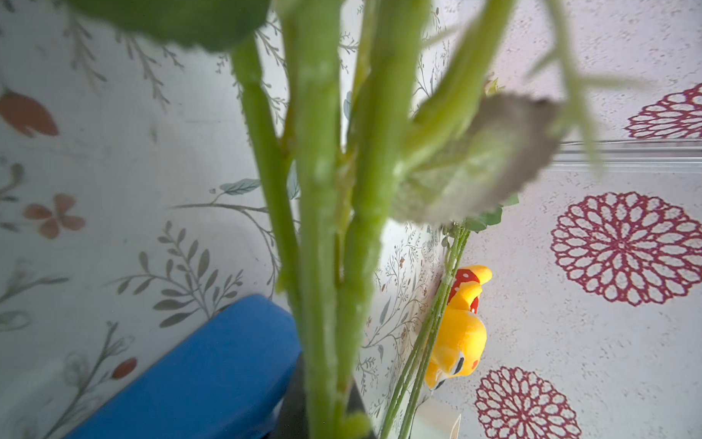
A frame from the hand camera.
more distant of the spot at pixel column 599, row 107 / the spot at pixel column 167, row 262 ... The spot at pixel column 599, row 107
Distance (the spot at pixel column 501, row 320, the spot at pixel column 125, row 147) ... 71.7cm
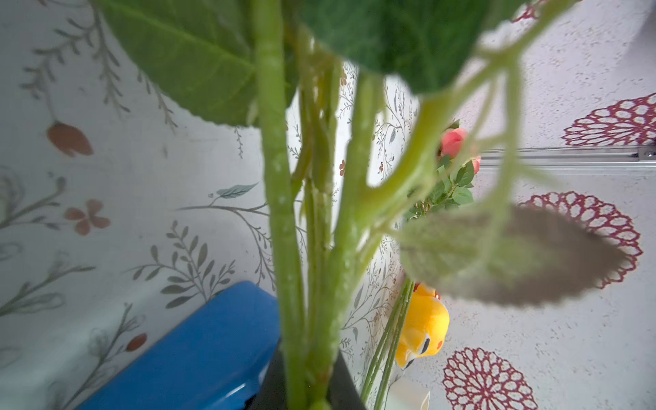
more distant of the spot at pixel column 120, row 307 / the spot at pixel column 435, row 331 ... The spot at pixel column 435, row 331
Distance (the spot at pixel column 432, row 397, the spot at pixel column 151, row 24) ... 78.2cm
